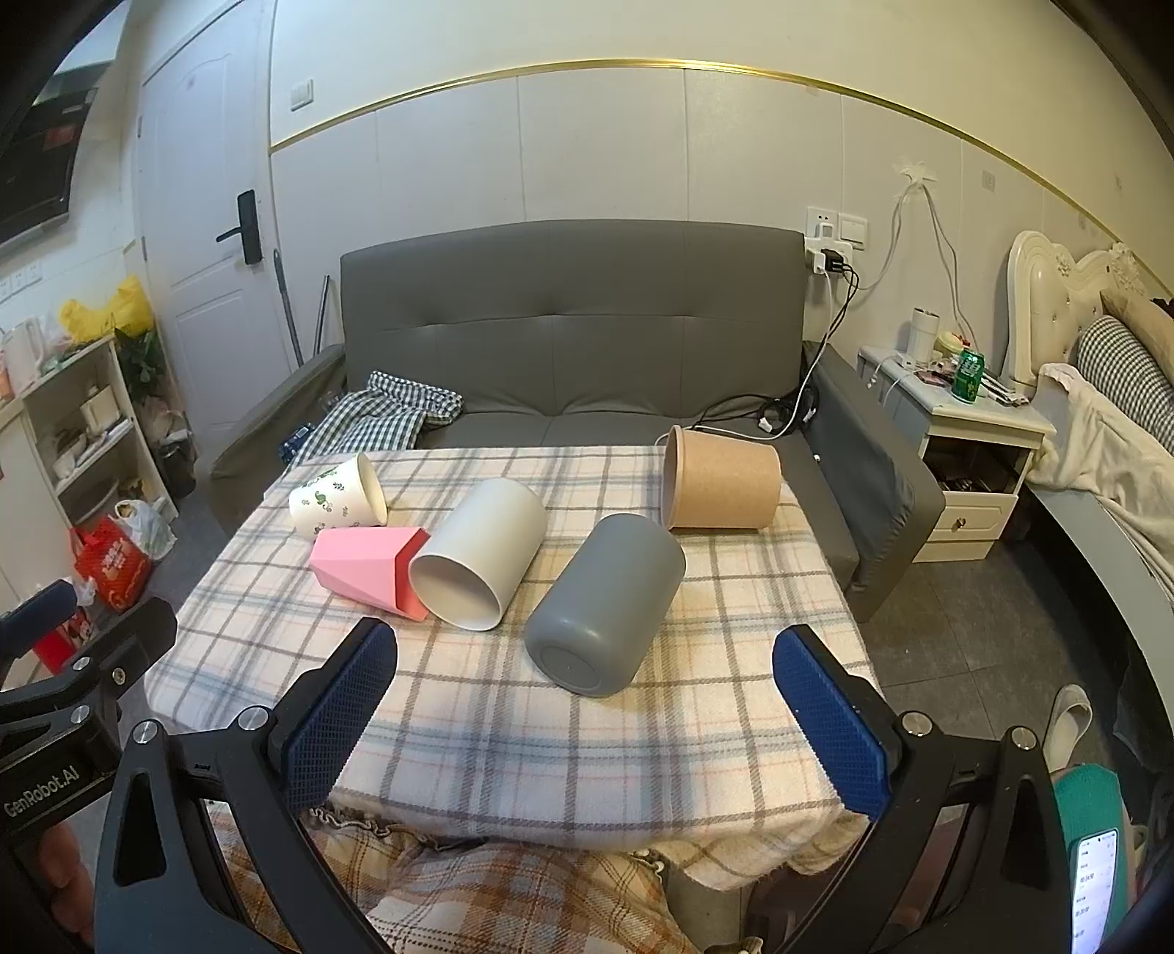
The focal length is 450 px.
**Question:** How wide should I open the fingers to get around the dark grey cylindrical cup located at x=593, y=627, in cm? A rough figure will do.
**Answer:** 7 centimeters

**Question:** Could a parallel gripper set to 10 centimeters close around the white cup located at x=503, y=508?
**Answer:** yes

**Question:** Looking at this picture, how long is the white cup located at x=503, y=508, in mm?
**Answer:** 115 millimeters

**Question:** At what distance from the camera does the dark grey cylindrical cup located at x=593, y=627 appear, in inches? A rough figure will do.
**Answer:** 9 inches

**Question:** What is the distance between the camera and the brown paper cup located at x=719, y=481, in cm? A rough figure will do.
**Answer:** 34 centimeters

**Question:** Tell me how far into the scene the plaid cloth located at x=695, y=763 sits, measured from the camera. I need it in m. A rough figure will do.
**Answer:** 0.22 meters

